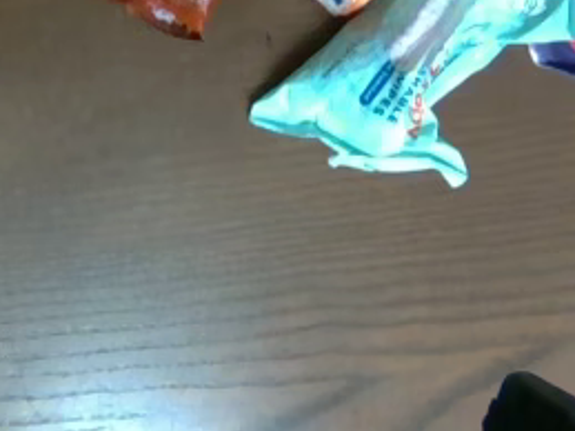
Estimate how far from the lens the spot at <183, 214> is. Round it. It's roughly 29 cm from the lens.
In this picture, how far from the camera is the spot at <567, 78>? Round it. 34 cm from the camera.
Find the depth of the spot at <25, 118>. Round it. Somewhere near 27 cm.
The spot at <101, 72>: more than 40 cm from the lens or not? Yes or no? no
